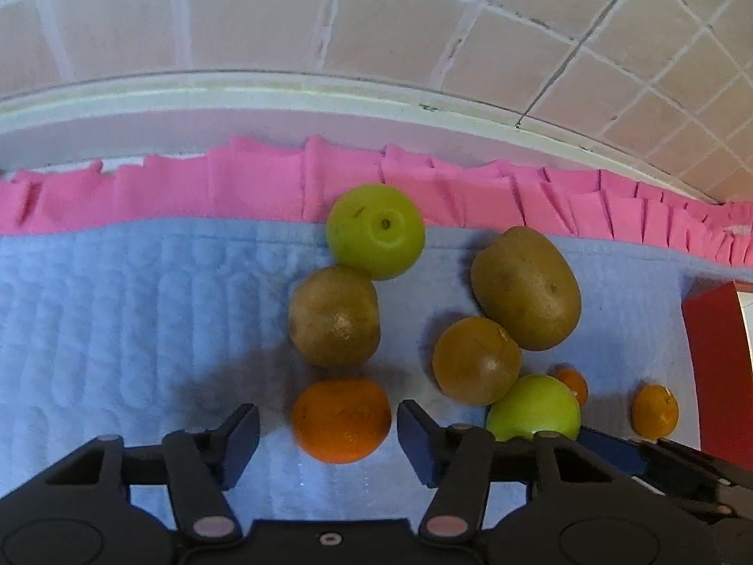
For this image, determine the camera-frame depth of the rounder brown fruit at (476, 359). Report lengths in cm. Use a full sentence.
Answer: The distance from the camera to the rounder brown fruit at (476, 359) is 16.7 centimeters.
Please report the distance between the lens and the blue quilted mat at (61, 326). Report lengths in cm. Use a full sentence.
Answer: The blue quilted mat at (61, 326) appears at a camera distance of 14.4 centimeters.
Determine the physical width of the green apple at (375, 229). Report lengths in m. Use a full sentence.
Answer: The real-world width of the green apple at (375, 229) is close to 0.044 meters.
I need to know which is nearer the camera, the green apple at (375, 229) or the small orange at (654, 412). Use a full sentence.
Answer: Comparing the green apple at (375, 229) with the small orange at (654, 412), the nearer to the camera is the green apple.
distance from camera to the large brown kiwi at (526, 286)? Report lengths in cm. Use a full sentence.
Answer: The distance from the camera to the large brown kiwi at (526, 286) is 17.6 centimeters.
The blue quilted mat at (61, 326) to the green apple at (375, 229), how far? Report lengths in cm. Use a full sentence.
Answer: From the blue quilted mat at (61, 326) to the green apple at (375, 229) it is 14.2 centimeters.
